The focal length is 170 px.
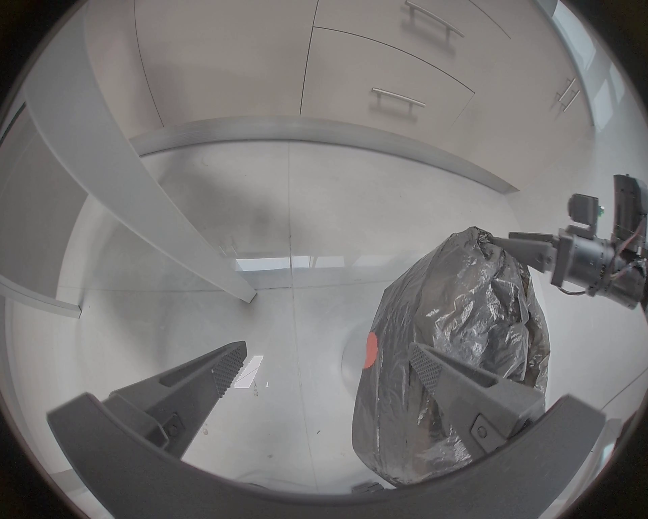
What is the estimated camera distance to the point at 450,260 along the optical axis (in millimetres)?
116

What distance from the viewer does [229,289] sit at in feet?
0.653

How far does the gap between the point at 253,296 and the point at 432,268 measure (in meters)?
0.280

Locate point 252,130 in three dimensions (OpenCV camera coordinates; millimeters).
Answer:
(-218, -392, 435)

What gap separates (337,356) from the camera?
29.7 cm

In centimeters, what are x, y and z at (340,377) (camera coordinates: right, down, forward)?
(2.9, 21.6, 28.3)

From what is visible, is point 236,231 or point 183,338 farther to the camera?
point 236,231

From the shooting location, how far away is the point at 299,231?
14.88 inches

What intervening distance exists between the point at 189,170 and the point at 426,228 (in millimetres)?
703

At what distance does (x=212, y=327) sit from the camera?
271 mm

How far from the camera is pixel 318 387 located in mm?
269

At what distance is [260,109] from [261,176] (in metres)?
0.175

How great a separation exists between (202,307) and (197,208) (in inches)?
9.29

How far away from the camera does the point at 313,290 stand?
33.5 cm

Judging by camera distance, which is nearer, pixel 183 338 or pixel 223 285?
pixel 223 285

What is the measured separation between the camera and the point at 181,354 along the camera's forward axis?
23.7cm

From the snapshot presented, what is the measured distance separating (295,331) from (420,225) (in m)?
0.431

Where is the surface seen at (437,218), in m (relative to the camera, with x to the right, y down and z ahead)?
(0.361, -0.130, 0.490)

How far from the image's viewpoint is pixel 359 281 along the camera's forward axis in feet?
1.184

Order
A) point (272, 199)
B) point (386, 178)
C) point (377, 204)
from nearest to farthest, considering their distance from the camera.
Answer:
point (272, 199)
point (377, 204)
point (386, 178)

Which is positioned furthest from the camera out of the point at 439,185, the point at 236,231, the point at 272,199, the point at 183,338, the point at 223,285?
the point at 439,185

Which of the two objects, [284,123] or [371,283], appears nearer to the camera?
[371,283]

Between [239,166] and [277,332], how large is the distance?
17.12 inches
